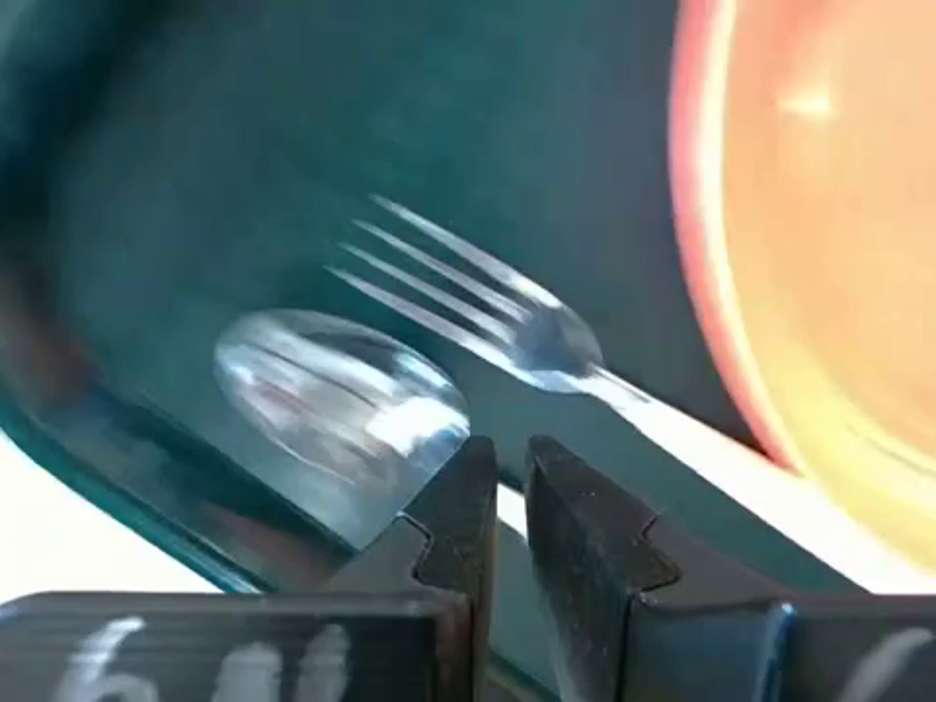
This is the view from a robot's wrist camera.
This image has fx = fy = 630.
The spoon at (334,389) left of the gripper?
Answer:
Yes
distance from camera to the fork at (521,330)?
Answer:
The scene depth at the fork is 6.7 inches.
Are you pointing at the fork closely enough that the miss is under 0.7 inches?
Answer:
Yes
